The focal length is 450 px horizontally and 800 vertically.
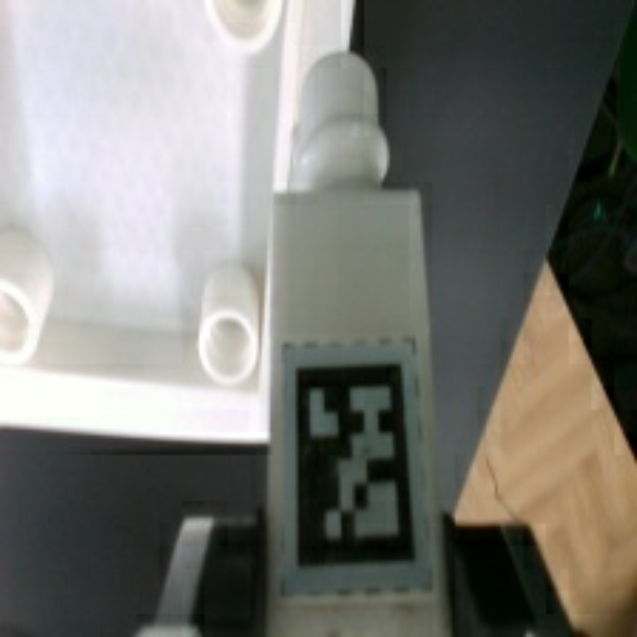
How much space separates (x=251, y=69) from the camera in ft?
0.718

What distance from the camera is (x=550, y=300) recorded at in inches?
52.89

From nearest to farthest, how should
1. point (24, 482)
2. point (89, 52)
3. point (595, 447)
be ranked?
1. point (89, 52)
2. point (24, 482)
3. point (595, 447)

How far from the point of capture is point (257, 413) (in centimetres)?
26.9

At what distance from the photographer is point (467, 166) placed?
0.254 metres

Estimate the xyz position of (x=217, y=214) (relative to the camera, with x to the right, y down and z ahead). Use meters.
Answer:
(-0.058, -0.030, 0.246)

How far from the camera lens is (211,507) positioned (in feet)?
1.127

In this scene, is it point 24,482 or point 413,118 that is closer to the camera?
point 413,118

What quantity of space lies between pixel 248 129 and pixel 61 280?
4.63 inches

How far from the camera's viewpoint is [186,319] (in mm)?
268

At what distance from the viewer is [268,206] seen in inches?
9.74

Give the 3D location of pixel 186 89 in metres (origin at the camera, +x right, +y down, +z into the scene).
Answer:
(-0.067, -0.061, 0.220)

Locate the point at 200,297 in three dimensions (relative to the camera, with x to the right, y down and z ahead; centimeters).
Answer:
(-7.2, -0.5, 26.4)

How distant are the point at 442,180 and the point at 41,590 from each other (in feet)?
1.160

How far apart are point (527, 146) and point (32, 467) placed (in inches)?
13.27

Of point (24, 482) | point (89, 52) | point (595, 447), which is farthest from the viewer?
point (595, 447)

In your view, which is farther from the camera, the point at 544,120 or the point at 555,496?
the point at 555,496

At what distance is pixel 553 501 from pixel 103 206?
5.977 feet

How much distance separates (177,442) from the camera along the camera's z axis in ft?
1.027

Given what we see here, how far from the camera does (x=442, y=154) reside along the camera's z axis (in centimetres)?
25.0

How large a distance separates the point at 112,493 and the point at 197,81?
196 millimetres

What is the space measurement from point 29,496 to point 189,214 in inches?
7.26
